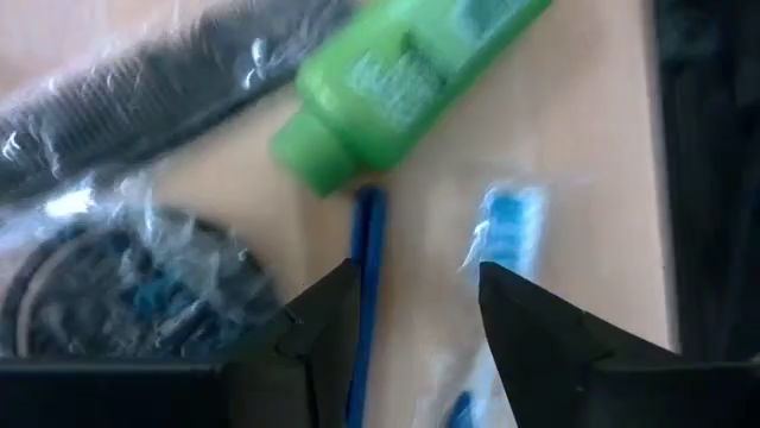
The lateral move that lines the hand up with the round dark packet at (107, 285) is 0.09 m left.
The lateral move that lines the hand up with the dark comb at (141, 96) is 0.08 m left.
The end effector points straight at the green mini bottle at (398, 77) after shifting 0.01 m left and 0.06 m up.
To face the dark comb at (141, 96) head-on, the arm should shift in its camera frame up.
Only counting the approach direction, the dark comb at (141, 96) is forward of the fingertip plane by 0.02 m.
